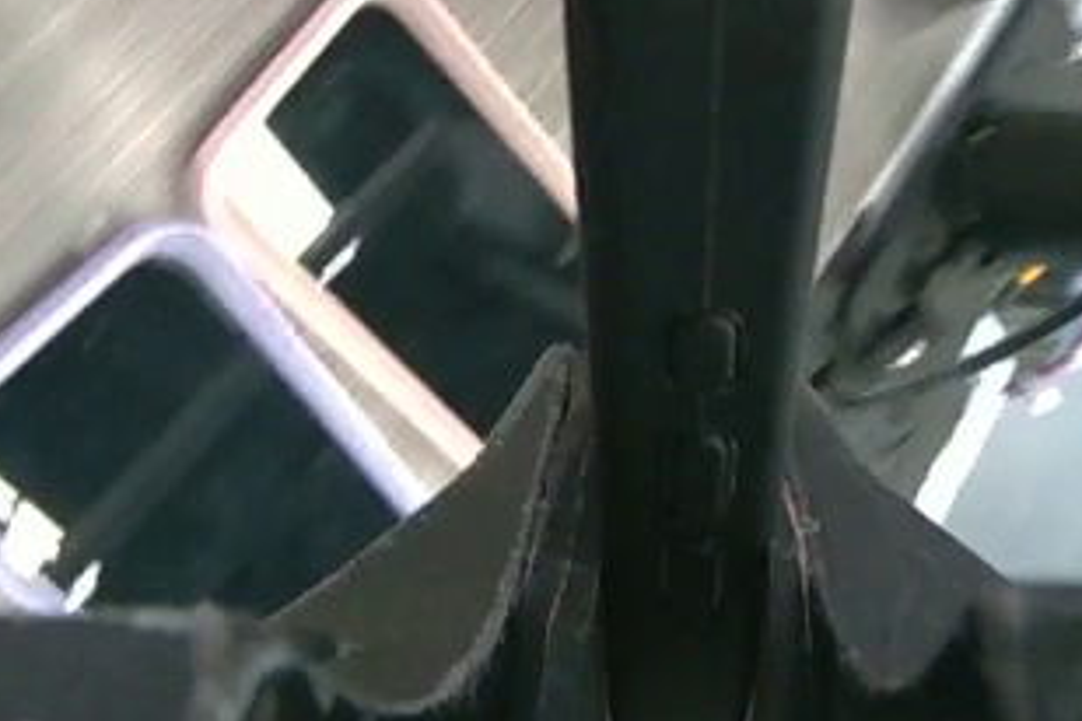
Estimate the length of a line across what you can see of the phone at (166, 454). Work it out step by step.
Real span ≈ 7.8 cm
Endpoints: (3, 590), (299, 344)
Span in pixels = √((299 - 3)² + (590 - 344)²) = 385 px
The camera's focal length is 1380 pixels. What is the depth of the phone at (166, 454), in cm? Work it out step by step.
Depth = focal length × real span / span in pixels = 1380 × 7.8 / 385 = 28.0 cm
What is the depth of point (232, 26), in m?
0.315
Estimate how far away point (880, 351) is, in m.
0.497
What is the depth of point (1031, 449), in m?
0.592
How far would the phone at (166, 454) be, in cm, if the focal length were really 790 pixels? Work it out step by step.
Depth = focal length × real span / span in pixels = 790 × 7.8 / 385 = 16.0 cm
